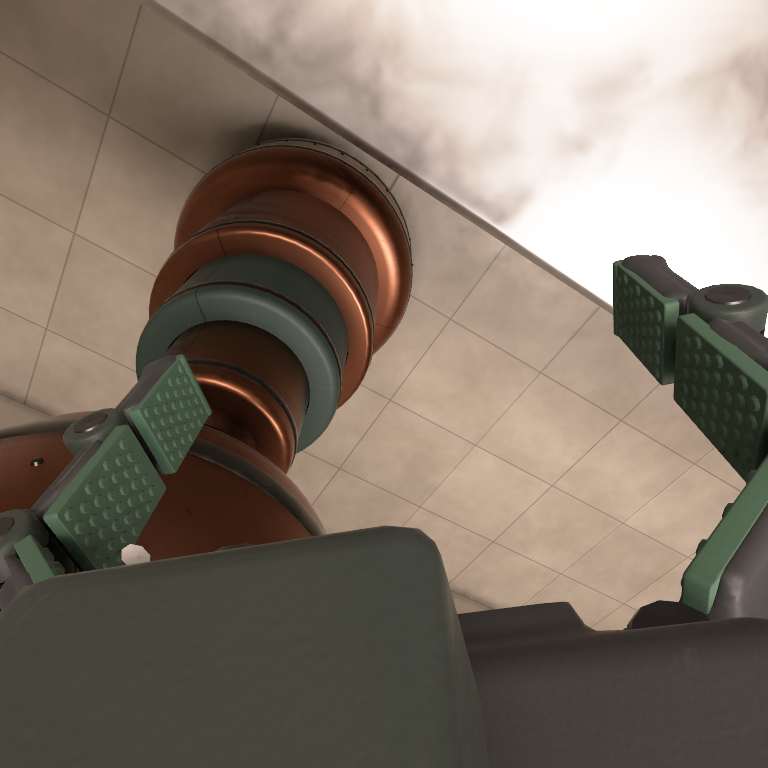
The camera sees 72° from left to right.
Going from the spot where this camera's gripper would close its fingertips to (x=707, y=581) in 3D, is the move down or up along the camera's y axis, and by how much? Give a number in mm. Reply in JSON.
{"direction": "down", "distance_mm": 38}

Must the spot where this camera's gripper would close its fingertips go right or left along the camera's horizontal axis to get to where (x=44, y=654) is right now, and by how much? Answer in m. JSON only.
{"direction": "left", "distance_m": 0.024}

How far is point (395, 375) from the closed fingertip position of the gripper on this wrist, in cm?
127.9

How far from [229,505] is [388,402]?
3.837ft

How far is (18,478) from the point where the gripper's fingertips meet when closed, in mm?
257

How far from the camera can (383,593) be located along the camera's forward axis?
29 mm

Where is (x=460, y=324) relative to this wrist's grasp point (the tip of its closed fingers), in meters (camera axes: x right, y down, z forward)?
(0.196, -0.142, 1.193)

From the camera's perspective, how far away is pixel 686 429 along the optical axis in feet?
4.979

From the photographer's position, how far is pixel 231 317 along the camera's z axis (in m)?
0.693

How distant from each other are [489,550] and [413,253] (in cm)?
107.8

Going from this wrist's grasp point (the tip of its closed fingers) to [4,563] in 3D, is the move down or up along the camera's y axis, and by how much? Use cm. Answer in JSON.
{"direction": "down", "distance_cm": 5.0}

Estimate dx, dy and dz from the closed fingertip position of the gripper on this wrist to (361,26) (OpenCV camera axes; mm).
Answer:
(-17, -208, 152)

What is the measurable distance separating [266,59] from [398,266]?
0.764 metres

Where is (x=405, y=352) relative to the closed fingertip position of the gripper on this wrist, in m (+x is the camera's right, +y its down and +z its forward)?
(0.055, -0.071, 1.240)

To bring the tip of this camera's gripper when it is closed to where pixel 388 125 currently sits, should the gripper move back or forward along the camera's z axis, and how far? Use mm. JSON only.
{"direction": "forward", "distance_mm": 180}

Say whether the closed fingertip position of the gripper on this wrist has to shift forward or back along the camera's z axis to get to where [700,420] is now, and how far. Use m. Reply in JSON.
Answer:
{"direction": "back", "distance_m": 0.053}

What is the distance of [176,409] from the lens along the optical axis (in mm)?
165

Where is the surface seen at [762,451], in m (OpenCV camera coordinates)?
(0.072, 0.013, 0.099)

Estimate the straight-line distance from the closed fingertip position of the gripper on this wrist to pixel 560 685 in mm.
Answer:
135

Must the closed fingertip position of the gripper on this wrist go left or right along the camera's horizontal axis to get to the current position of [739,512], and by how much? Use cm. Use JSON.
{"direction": "right", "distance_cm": 4.7}
